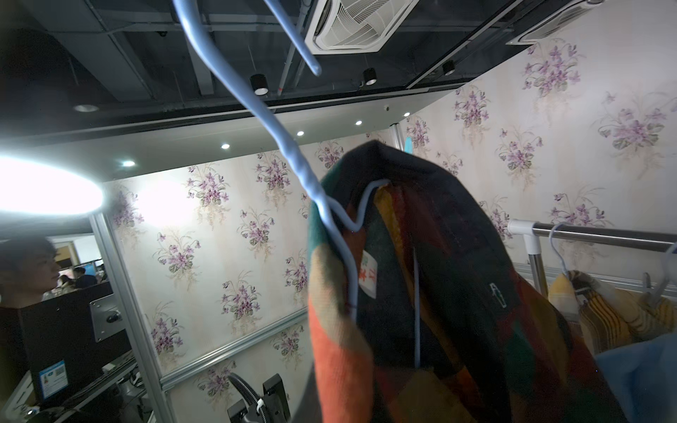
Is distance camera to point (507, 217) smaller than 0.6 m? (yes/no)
no

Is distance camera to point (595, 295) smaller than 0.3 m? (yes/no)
no

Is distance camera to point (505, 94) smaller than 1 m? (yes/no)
yes

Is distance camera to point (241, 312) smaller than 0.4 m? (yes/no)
no

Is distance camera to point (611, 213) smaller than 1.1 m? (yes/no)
yes

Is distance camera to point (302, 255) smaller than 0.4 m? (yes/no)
no

